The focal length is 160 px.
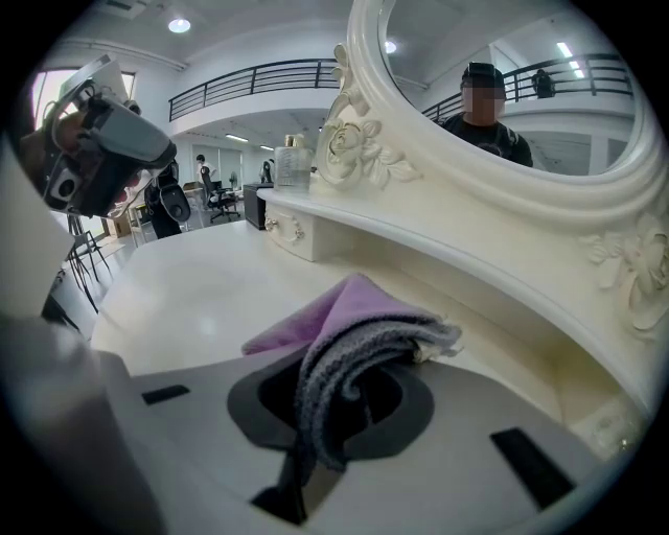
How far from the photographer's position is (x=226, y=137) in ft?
10.522

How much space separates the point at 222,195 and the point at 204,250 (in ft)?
10.811

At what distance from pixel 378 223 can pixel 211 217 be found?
12.669 ft

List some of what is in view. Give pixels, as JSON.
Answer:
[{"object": "cloth", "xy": [350, 312]}]

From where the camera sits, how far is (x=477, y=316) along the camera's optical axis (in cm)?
16.1

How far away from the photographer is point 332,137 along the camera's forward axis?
0.830 ft

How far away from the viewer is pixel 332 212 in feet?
0.509

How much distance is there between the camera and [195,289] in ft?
0.509

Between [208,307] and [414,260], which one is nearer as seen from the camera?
[208,307]

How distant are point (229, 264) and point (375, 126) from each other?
31.1cm

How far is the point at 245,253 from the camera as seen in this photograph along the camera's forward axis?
0.794 feet

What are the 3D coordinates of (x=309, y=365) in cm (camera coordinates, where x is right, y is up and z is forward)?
(-1.1, -4.9, 6.8)

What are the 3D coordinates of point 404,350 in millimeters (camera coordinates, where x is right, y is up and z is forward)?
(35, -42, 68)

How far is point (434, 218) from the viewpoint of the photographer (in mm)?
187

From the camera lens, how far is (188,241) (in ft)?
0.865

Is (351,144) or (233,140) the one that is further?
(233,140)

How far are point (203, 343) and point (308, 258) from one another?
0.166 meters

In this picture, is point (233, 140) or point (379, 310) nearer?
point (379, 310)
